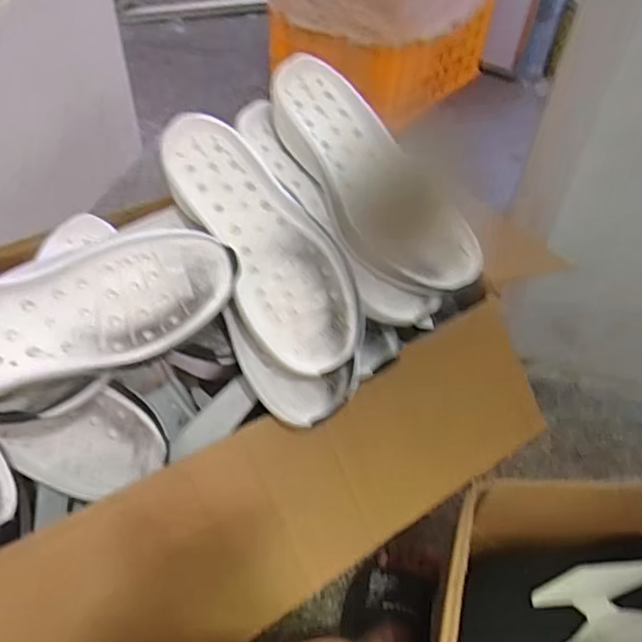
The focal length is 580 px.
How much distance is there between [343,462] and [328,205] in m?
0.272

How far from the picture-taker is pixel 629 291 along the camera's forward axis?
1.077 metres

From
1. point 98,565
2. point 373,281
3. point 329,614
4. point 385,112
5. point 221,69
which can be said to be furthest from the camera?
point 221,69

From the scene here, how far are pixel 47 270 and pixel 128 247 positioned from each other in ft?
0.230

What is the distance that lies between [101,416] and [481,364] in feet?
1.324

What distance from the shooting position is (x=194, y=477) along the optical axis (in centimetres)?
51.7

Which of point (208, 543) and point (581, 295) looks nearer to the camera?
point (208, 543)

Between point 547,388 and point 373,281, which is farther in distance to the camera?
point 547,388

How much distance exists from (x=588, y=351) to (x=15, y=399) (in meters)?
1.001

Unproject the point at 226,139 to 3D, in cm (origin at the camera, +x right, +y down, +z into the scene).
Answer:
(-9.9, -18.9, 60.7)

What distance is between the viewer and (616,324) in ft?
3.664

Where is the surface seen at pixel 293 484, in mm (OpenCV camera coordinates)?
(-27, 157, 559)

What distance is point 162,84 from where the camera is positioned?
2.118 m

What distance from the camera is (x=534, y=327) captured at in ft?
3.776

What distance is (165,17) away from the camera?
2.511 meters

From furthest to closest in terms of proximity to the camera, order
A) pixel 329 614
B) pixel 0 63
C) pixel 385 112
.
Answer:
pixel 385 112, pixel 0 63, pixel 329 614

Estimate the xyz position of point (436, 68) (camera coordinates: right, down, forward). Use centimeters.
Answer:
(37.6, -82.4, 189.4)

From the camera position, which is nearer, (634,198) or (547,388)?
(634,198)

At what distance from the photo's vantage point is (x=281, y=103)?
2.080 ft

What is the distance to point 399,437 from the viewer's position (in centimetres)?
60.3

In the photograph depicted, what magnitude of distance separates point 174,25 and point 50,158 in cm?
138.7

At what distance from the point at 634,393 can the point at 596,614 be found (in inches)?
21.95

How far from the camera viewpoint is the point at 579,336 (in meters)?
1.129
